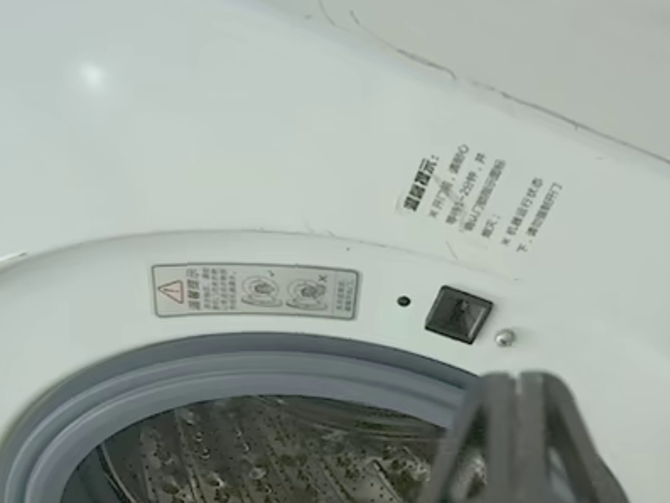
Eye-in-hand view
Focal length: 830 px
> Give me the range from the camera to the spot at (275, 335). In cm, please. Just the number.
36.1
> How far away does the spot at (470, 53) sit from the point where this was shot (cm)? Just the number.
27.8
> Looking at this photo, what's the depth of the spot at (280, 129) (cm)? Just the number.
28.0
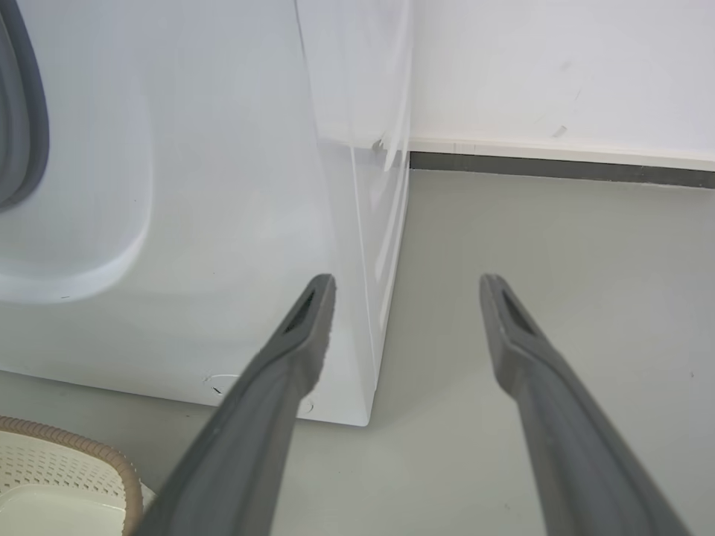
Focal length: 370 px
> Give me the range from the camera to the grey door seal at (22, 112). In cm, please. Just the number.
20.8
> How far away does the spot at (159, 363) sit from the point where this was shot (cm)? Just the number.
39.5
> Looking at this photo, what's the depth of the spot at (433, 199) (cm)? Just the number.
76.1
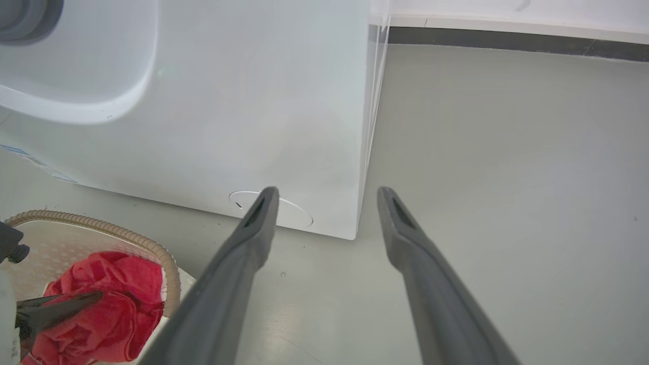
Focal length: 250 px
> Give me the range from the camera to the round cover at (294, 212). In cm, please. Just the number.
32.8
> How far away does the spot at (484, 340) sit from the point where this was shot (cm)? Just the number.
5.4
> Looking at this photo, what's the depth of the spot at (574, 67) (cm)? Just the number.
56.1
